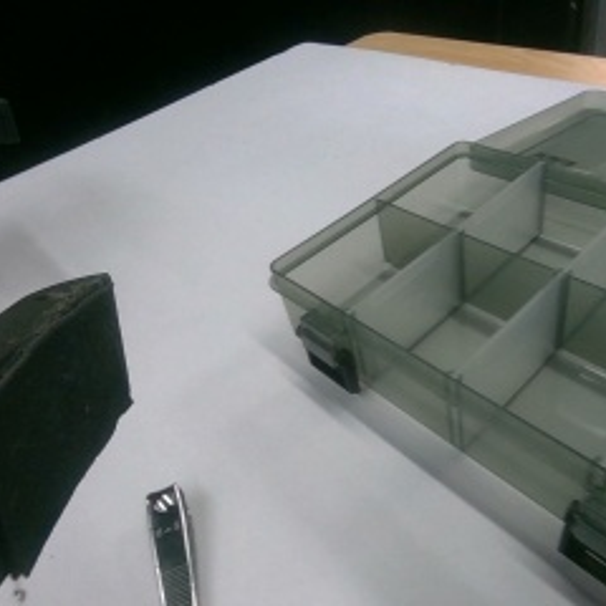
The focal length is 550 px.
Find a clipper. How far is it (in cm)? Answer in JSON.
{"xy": [170, 541], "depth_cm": 18.1}
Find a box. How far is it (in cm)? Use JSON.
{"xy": [523, 314], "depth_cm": 18.5}
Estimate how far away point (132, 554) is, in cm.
19.0
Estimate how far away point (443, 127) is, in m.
0.390
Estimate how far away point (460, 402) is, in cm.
17.0
